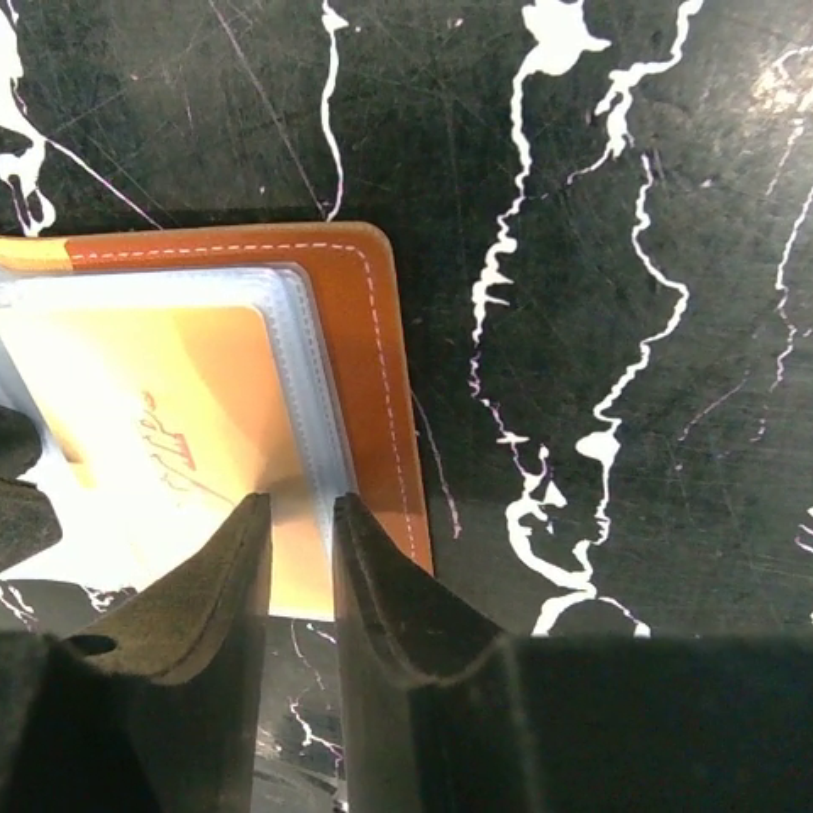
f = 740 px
State the lateral offset of the tan credit card at pixel (165, 398) with respect to the gripper tips.
Options: 2.6cm right | 2.6cm left
2.6cm left
How far must you still advance to be level with the tan credit card at pixel (165, 398)?
Options: 2.8cm | 1.4cm
1.4cm
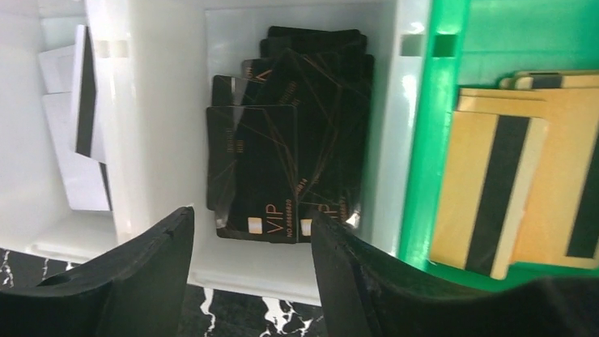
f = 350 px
State the lateral offset of the white bin at pixel (162, 140) with respect to the gripper tips.
Options: 4.4cm right | 4.4cm left
4.4cm left
How far must you still advance to be level with the green bin at pixel (429, 140) (centimeters)?
0.6cm.
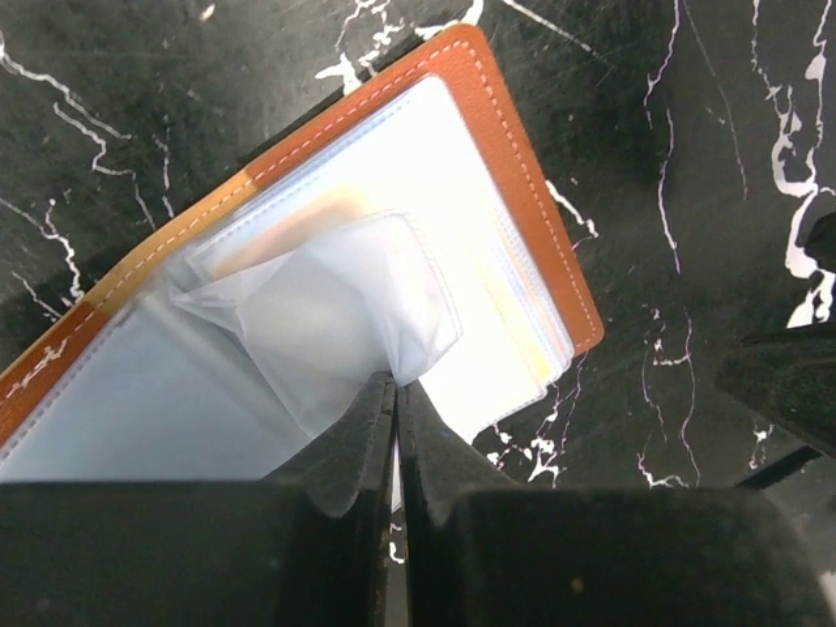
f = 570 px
State the lateral offset of the card holder at pixel (251, 327) with respect to the gripper tips.
Options: 3.2cm right | 3.2cm left
3.2cm left
